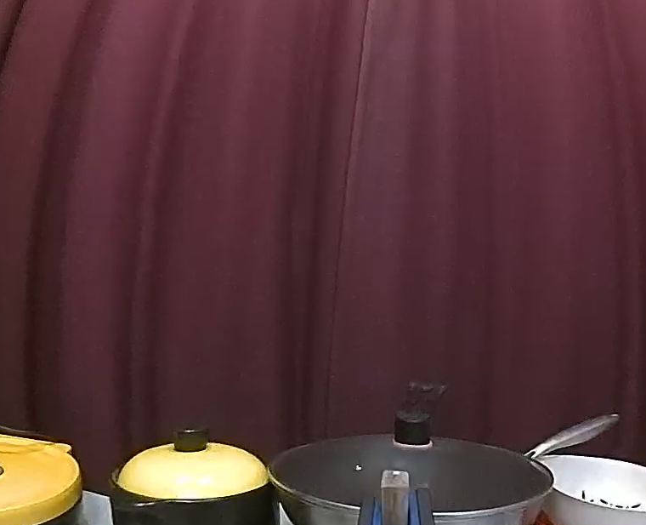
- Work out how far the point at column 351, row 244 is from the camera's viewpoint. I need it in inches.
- The depth is 36.3 inches.
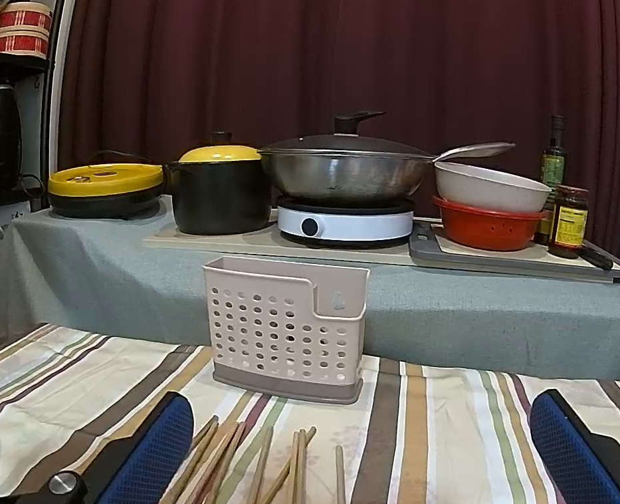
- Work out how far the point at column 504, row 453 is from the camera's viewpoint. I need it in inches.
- The depth is 13.4 inches.
